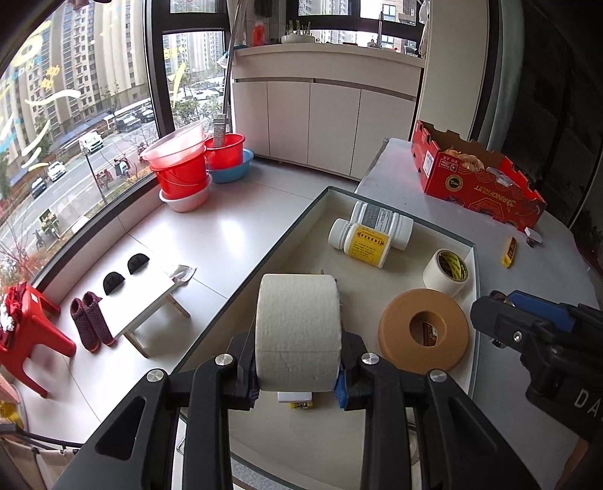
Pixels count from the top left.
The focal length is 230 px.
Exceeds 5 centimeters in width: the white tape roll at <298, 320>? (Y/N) N
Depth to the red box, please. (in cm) about 31.3 centimeters
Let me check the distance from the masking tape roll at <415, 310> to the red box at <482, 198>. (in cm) about 31.8 centimeters
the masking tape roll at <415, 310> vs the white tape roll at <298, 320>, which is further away the masking tape roll
